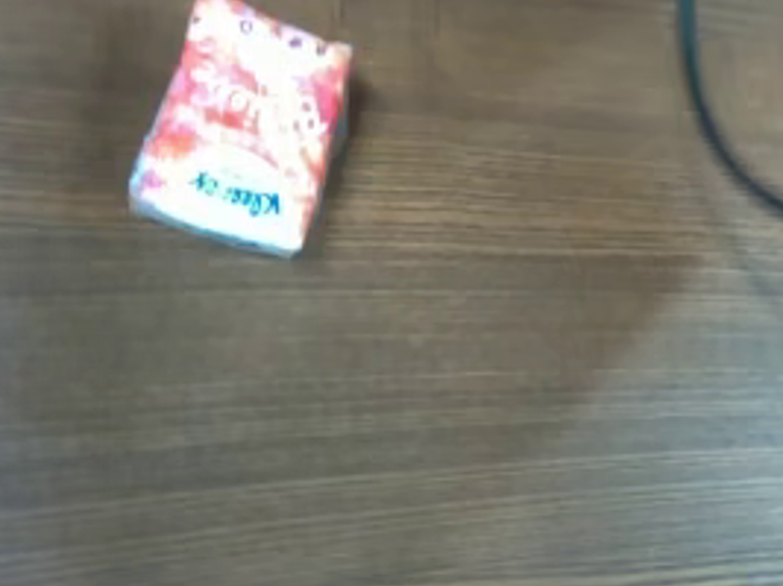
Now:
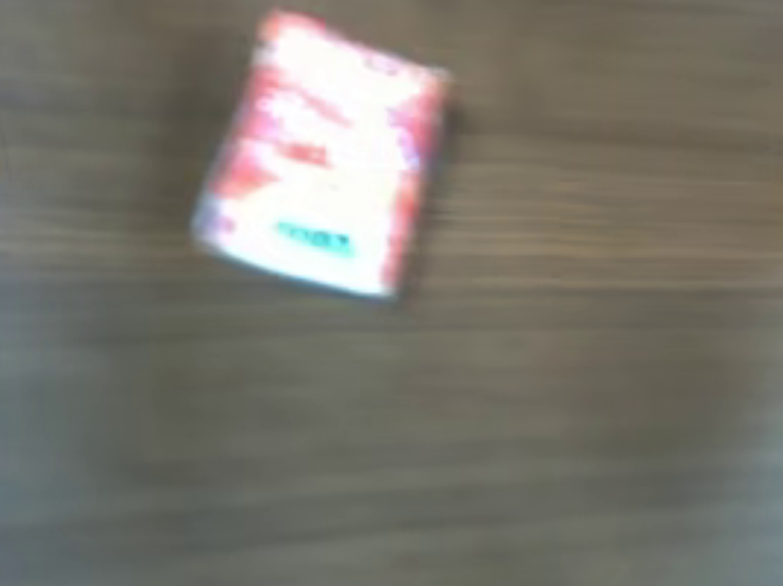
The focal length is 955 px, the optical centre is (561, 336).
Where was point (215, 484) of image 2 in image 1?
[145, 429]
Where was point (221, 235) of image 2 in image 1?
[151, 193]
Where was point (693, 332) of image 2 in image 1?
[590, 294]
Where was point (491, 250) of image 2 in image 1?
[404, 217]
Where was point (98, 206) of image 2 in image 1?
[31, 168]
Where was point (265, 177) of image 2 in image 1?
[192, 139]
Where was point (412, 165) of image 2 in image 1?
[322, 130]
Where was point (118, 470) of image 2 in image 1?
[51, 414]
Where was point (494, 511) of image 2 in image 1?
[409, 455]
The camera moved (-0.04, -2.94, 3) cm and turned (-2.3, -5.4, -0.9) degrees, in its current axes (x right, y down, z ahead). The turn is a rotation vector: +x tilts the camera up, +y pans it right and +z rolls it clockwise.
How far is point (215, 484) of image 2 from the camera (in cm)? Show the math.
Same point in image 1: (145, 429)
Lens distortion: small
With the camera's turn undone = (145, 429) rotated by (2.3, 5.4, 0.9) degrees = (248, 382)
Shift in y = 382 - 484 = -102 px
Pixels from centre = 382 - 336 = 46 px
Depth = (focal length × move down - pixels from centre × move ahead) / shift = (955 × (-2.94) - 46 × 3) / (-102) = (-2807.7 - 138) / (-102) = -2945.7 / (-102) = 28.9 cm
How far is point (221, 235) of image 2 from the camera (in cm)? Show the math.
Same point in image 1: (151, 193)
Lens distortion: small
With the camera's turn undone = (151, 193) rotated by (2.3, 5.4, 0.9) degrees = (254, 154)
Shift in y = 154 - 235 = -81 px
Pixels from centre = 154 - 336 = -182 px
Depth = (focal length × move down - pixels from centre × move ahead) / shift = (955 × (-2.94) - (-182) × 3) / (-81) = (-2807.7 - (-546)) / (-81) = -2261.7 / (-81) = 27.9 cm
